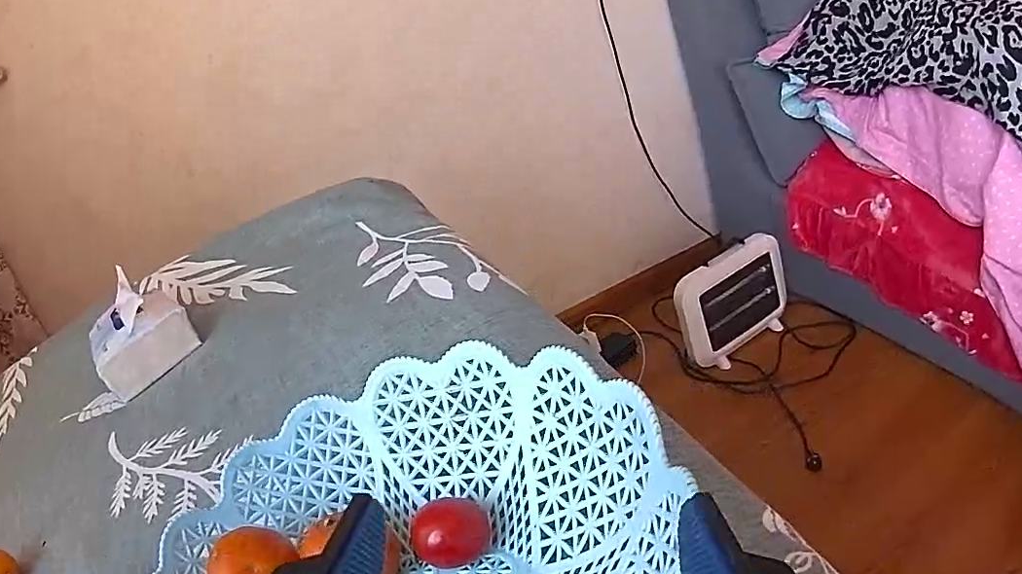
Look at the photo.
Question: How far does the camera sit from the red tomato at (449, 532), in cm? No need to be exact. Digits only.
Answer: 21

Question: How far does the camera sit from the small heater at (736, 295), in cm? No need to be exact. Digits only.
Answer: 135

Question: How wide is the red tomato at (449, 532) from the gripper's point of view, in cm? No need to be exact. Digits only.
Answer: 3

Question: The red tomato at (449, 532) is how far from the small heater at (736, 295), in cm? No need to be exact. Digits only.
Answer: 127

